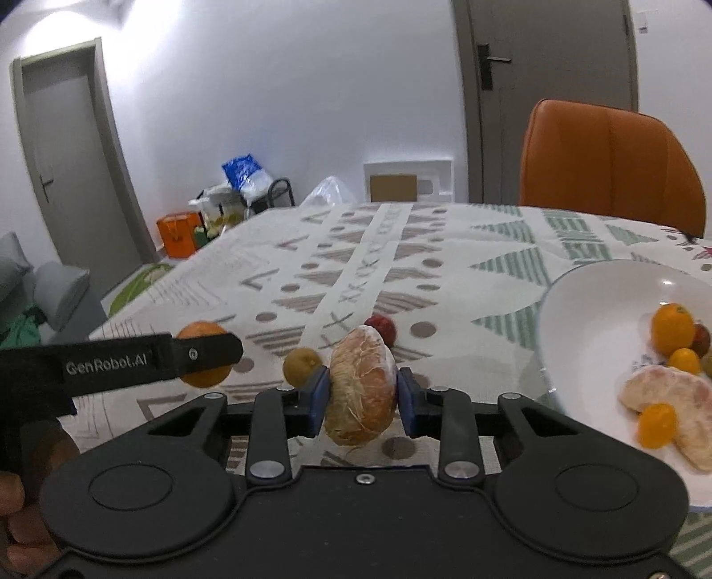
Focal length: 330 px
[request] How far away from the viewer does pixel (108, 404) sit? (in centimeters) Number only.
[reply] 20.4
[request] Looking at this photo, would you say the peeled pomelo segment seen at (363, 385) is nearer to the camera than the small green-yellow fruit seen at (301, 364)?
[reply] yes
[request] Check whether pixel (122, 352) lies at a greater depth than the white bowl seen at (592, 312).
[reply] no
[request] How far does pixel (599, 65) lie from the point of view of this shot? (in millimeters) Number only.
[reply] 964
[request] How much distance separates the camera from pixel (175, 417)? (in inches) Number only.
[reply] 2.9
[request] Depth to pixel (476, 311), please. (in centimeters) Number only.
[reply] 24.2
